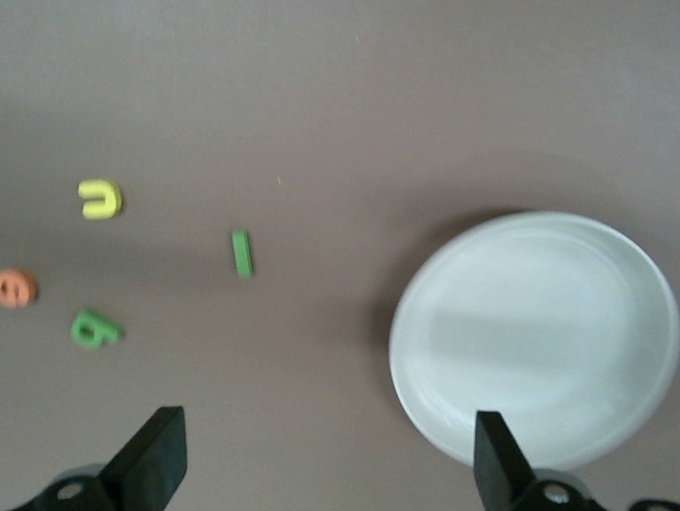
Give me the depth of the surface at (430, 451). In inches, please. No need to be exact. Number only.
15
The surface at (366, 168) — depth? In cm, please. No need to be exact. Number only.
33
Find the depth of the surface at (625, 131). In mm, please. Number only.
311
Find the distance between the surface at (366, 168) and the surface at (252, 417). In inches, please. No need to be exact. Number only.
8
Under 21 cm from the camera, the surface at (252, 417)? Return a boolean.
false
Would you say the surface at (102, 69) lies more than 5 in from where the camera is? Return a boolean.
true
